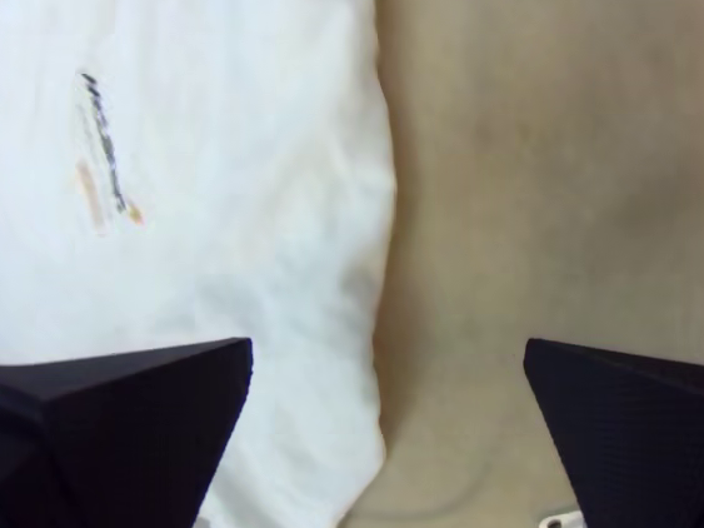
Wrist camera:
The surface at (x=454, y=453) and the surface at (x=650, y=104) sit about 0.168 m from each other.
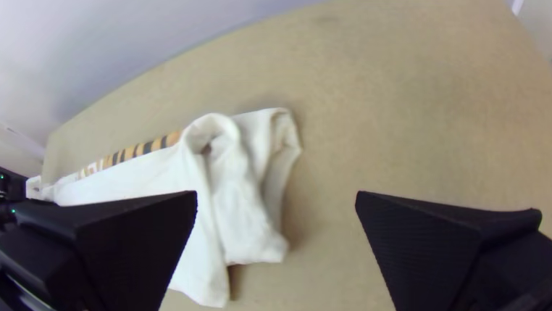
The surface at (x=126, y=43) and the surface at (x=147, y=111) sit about 0.193 m from each other.
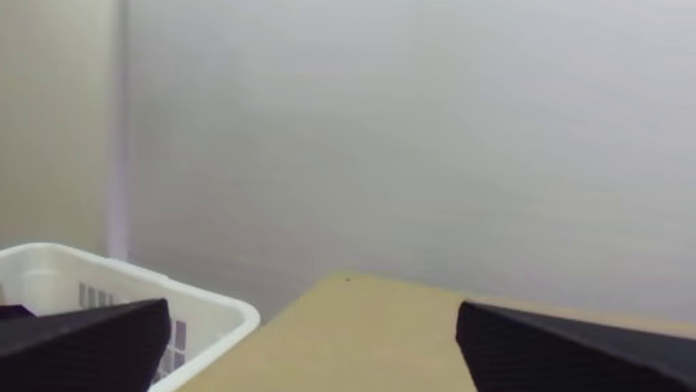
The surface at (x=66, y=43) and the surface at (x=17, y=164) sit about 0.284 m from each other.
